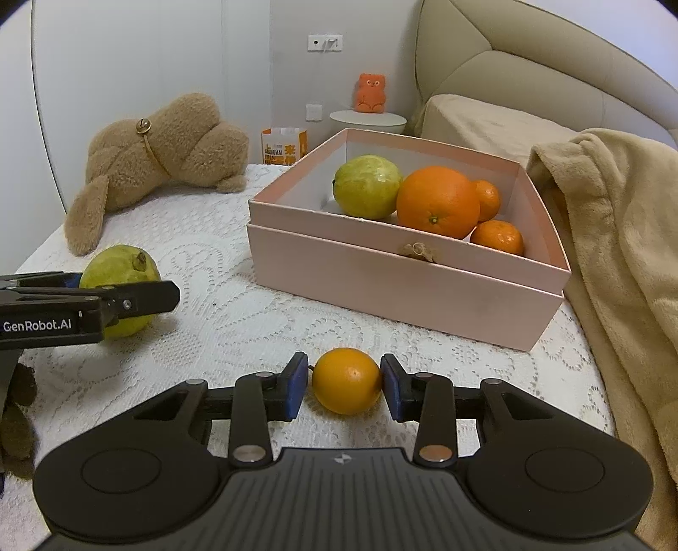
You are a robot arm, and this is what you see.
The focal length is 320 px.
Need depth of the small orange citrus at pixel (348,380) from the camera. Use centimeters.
12.7 centimeters
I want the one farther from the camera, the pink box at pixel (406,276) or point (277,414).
the pink box at pixel (406,276)
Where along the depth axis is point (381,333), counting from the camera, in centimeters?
19.7 centimeters
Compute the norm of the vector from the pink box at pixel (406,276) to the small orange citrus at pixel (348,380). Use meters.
0.076 meters
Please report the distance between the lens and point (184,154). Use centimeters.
29.7 centimeters
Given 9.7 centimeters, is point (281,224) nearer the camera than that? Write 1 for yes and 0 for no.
0
